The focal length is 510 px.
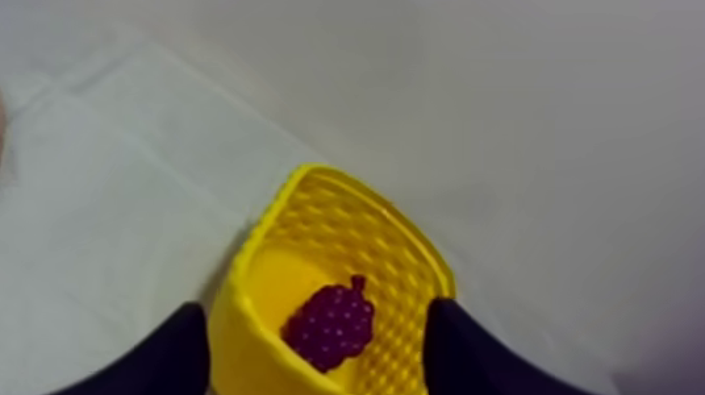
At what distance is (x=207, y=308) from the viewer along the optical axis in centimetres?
38.3

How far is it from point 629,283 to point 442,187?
1.143 ft

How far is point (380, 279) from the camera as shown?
0.487 m

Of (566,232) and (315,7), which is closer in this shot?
(315,7)

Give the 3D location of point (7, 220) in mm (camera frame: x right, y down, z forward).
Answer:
(-255, 17, 317)

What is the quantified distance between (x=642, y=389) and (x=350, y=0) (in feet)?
2.800

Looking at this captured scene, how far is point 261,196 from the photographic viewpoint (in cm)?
52.2

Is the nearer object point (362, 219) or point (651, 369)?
point (362, 219)

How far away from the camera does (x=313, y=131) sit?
63.8 centimetres

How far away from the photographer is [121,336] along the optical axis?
12.81 inches

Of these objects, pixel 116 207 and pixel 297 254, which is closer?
pixel 116 207

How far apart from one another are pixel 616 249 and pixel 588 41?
314 millimetres

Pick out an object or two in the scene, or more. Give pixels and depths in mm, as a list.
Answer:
- grapes (333, 323): 408 mm
- basket (263, 374): 288 mm

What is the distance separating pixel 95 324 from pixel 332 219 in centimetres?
23.1

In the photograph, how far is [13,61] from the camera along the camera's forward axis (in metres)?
0.412

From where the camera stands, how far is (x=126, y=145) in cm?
44.6

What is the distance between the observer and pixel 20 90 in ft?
1.306

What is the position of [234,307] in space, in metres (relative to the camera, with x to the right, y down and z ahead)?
(-0.067, 0.063, 0.283)
